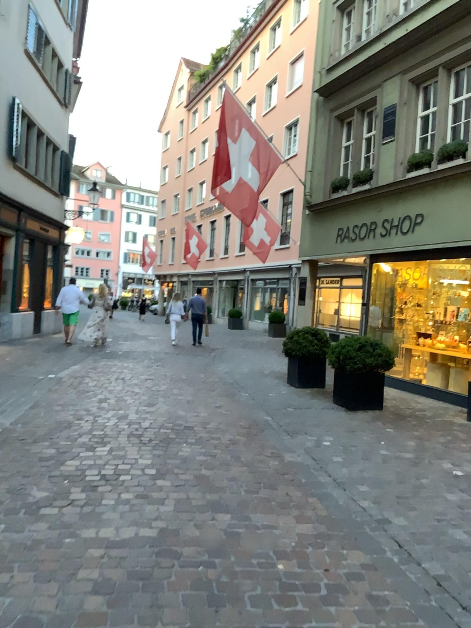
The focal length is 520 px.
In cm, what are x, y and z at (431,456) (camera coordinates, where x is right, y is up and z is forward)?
(180, -136, 478)

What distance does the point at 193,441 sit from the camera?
473cm

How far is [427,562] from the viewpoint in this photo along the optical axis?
2.87 meters

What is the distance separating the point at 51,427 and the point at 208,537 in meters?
2.60

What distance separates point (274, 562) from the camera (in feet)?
8.89

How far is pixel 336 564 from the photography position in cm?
275

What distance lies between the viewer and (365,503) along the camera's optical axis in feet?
12.1

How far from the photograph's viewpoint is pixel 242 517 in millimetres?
3209

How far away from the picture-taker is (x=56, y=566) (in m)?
2.46

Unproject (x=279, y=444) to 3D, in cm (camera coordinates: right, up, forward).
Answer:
(42, -127, 487)

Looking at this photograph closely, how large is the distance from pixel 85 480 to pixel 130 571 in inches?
50.4

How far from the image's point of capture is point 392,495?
384 cm

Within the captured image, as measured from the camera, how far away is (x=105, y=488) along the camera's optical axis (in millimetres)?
3510

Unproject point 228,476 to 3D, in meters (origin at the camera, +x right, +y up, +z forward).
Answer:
(-0.05, -1.26, 3.92)
